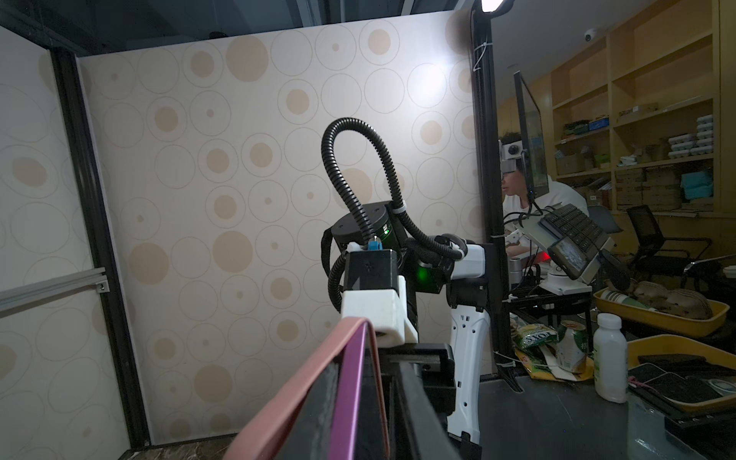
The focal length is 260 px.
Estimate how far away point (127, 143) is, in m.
0.669
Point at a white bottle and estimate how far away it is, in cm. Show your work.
Position in the image: (609, 340)
Edge pixels: (610, 314), (610, 400)
Apparent span = 400 − 314 = 86 px
Real span ≈ 18.8 cm
Depth = focal length × real span / apparent span = 260 × 18.8 / 86 = 56.8 cm
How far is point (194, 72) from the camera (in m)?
0.660
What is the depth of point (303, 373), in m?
0.086
